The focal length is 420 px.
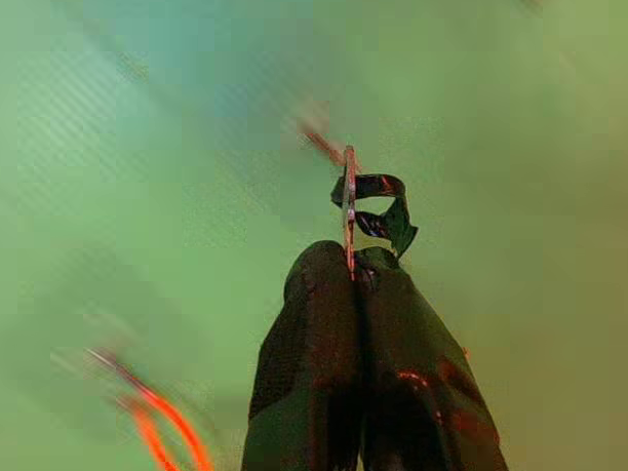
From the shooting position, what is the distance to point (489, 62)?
13.9 cm

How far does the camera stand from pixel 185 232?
0.449 ft

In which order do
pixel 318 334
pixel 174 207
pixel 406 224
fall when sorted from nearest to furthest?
pixel 318 334, pixel 406 224, pixel 174 207

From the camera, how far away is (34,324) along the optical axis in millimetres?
135

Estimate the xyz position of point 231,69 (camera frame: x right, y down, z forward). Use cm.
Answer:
(-2.6, -5.3, 13.2)

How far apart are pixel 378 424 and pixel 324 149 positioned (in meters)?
0.093

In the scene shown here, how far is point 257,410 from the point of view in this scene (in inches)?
2.49

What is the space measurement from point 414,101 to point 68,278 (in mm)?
127

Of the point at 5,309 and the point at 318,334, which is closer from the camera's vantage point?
the point at 318,334

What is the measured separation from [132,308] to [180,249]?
0.081 feet

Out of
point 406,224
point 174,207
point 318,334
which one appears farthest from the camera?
point 174,207

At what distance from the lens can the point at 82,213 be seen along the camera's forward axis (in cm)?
13.3

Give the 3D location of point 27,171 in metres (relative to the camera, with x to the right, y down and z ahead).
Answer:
(-0.089, -0.020, 0.129)

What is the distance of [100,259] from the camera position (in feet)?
0.442

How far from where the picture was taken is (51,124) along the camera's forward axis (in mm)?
128

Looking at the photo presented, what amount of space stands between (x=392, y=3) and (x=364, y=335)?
112 mm

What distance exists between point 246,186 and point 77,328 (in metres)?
0.072

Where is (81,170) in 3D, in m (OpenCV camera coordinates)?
(-0.073, -0.020, 0.131)

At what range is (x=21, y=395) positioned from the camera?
0.137 metres

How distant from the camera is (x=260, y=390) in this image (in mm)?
65

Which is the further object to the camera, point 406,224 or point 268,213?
point 268,213

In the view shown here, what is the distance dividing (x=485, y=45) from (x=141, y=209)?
4.95 inches
